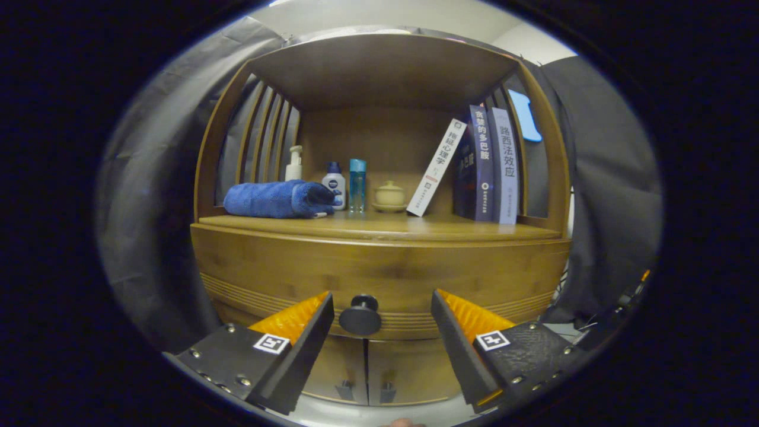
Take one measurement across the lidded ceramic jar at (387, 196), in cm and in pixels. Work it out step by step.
True span ~ 7.1 cm
Edge pixels: (374, 196), (405, 196)
Span in pixels = 405 - 374 = 31 px
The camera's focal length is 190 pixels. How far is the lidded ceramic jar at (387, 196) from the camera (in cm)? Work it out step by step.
Distance from the camera = focal length * true span / span in pixels = 190 * 7.1 / 31 = 43.5 cm
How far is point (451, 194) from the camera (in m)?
0.507
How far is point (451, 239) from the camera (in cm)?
18.6
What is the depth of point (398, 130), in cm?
50.6
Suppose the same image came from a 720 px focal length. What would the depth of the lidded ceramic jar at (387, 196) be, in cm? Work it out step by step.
Distance from the camera = focal length * true span / span in pixels = 720 * 7.1 / 31 = 164.9 cm
